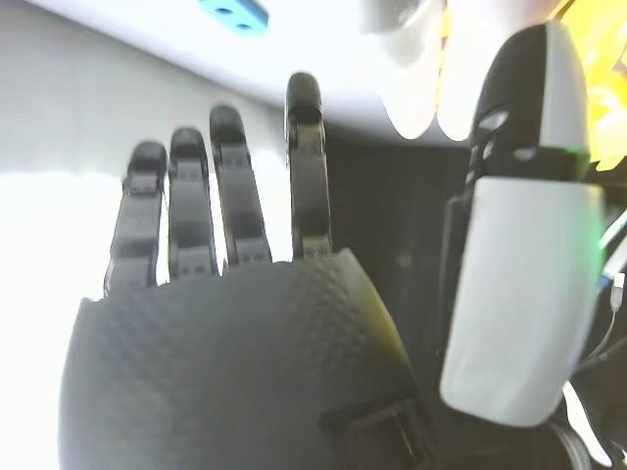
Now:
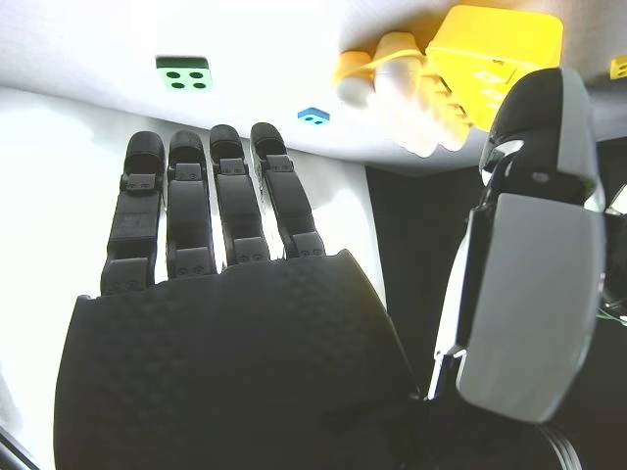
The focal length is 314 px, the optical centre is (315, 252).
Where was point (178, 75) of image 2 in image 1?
out of view
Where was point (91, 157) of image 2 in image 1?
out of view
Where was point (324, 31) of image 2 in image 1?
out of view
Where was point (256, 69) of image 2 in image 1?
out of view
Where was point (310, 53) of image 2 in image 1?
out of view
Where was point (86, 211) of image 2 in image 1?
out of view
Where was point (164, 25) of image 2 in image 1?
out of view
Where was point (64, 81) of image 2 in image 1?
out of view
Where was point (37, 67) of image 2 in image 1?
out of view
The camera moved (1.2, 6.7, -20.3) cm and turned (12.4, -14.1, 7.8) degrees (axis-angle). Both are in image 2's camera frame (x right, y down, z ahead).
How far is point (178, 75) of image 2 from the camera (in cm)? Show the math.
In image 1: out of view, so can't triangulate
Estimated depth ≈ 28.6 cm
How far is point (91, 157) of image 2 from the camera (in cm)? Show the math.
In image 1: out of view, so can't triangulate
Estimated depth ≈ 34.5 cm
